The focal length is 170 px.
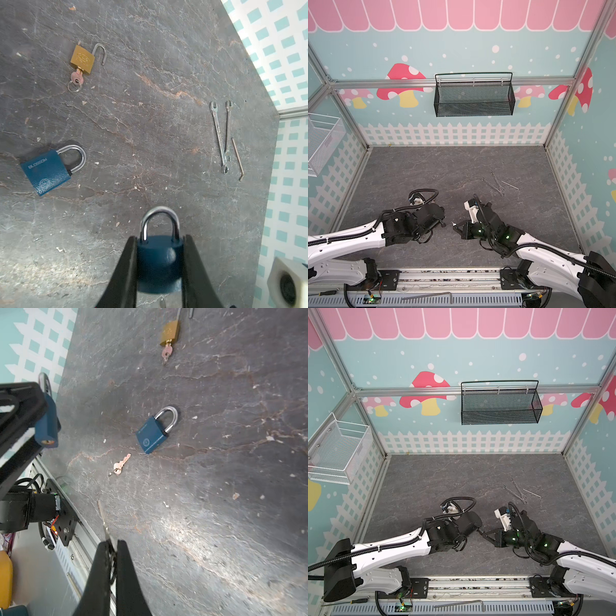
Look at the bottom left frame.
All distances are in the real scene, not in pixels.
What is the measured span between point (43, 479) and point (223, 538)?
1.643 ft

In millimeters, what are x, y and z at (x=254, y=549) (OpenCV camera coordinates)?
(81, 69, 172)

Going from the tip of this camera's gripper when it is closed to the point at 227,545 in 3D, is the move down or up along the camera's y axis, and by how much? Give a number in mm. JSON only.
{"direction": "down", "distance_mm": 24}

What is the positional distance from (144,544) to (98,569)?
0.177 metres

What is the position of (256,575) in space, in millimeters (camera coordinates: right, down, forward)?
(80, 87, 169)

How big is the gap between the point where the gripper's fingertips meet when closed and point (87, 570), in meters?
0.263

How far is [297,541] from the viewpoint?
0.159 meters

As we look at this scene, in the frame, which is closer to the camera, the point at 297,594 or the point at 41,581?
the point at 297,594

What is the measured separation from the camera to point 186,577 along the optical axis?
20.0cm

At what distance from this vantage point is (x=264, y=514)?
171 millimetres

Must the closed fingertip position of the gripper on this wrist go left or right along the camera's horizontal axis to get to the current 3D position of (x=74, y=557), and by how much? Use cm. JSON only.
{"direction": "left", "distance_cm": 13.8}

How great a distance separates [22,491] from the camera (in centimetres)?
30.3

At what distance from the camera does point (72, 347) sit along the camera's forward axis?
1.573 feet

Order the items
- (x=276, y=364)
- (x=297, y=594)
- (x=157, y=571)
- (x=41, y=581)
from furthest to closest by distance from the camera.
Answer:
(x=41, y=581)
(x=157, y=571)
(x=276, y=364)
(x=297, y=594)

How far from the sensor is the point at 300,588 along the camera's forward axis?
155mm

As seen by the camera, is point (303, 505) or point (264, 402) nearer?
point (303, 505)

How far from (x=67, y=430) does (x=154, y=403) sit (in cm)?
29.4

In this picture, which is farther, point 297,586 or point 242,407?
point 242,407

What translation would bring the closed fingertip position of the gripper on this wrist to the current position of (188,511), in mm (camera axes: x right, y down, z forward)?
(59, 4, 115)

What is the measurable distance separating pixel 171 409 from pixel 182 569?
0.569 ft

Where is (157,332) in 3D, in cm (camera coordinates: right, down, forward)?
(0.4, -18.8, 26.9)

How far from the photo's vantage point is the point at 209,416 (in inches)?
8.15

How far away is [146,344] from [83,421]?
201mm

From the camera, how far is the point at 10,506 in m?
0.272

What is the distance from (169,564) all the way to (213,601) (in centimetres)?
4.8

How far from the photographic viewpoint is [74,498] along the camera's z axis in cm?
36.0

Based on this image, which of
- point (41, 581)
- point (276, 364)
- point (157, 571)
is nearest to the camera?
point (276, 364)
